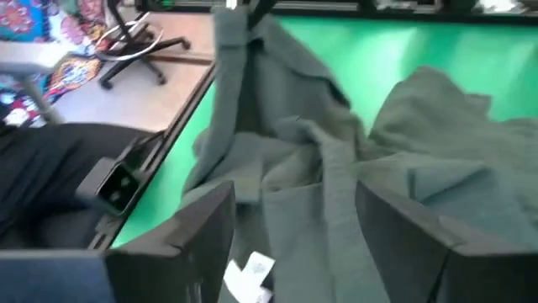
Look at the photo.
What about the cloth seen at (284, 143), within 0.07 meters of the jaw tips? Answer: No
What about the white care label seen at (244, 280), within 0.41 meters of the jaw tips? Answer: Yes
